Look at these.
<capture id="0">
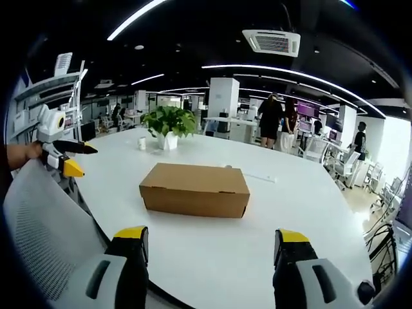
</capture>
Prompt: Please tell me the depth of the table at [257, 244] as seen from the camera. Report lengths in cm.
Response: 28.4cm

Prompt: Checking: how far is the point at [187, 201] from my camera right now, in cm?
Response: 34.9cm

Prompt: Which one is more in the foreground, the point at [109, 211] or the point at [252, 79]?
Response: the point at [109, 211]

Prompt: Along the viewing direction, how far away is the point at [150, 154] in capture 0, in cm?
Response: 80.7cm

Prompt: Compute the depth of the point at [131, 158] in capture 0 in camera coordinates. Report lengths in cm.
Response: 72.7cm

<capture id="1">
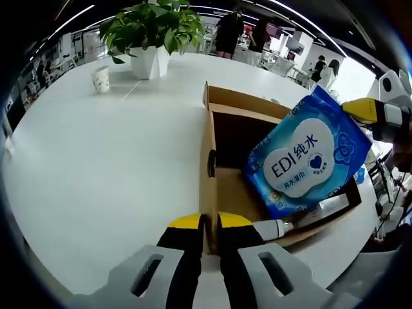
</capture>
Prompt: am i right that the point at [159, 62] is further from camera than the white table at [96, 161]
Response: yep

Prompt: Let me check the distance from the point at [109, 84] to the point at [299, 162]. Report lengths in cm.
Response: 60.3cm

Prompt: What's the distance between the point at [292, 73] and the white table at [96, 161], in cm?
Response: 455.0cm

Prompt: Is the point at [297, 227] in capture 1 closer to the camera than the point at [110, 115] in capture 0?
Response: yep

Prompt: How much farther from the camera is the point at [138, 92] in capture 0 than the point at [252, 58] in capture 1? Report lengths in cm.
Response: 284.3cm

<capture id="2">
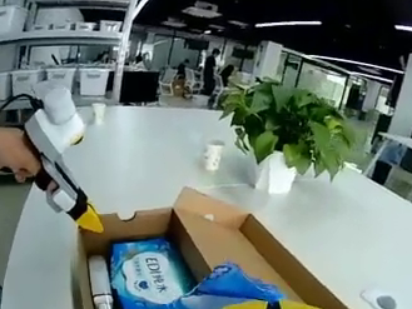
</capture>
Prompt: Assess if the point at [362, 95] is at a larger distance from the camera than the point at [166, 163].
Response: yep

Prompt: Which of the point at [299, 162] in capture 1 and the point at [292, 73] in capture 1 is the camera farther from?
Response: the point at [292, 73] in capture 1

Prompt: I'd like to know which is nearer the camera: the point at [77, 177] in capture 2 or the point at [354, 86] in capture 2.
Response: the point at [77, 177] in capture 2

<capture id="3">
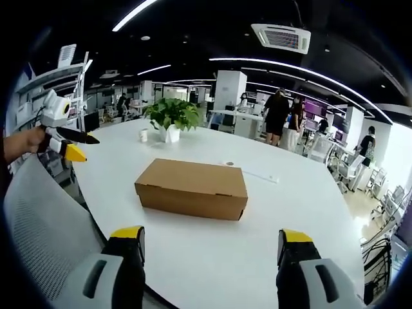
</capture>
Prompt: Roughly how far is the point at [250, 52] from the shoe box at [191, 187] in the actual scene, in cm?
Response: 439.8cm

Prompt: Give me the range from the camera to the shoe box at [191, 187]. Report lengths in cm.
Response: 33.3cm

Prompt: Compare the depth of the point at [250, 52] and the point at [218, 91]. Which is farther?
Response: the point at [218, 91]

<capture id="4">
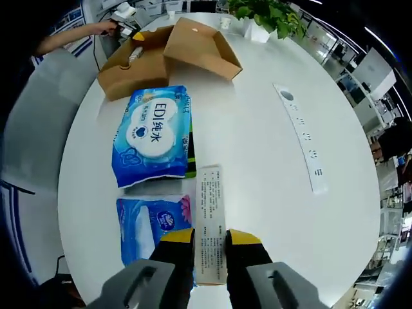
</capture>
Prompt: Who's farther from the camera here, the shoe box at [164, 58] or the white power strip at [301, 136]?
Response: the white power strip

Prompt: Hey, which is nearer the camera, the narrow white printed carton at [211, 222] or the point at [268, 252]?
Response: the narrow white printed carton at [211, 222]

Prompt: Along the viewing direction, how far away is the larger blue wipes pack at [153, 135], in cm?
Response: 17.1cm

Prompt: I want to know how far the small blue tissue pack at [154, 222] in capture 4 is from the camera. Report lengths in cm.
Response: 12.2cm

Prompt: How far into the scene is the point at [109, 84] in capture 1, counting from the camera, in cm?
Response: 36.1cm

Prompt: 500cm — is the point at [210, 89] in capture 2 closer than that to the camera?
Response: nope

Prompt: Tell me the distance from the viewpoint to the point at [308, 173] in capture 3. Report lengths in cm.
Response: 67.2cm

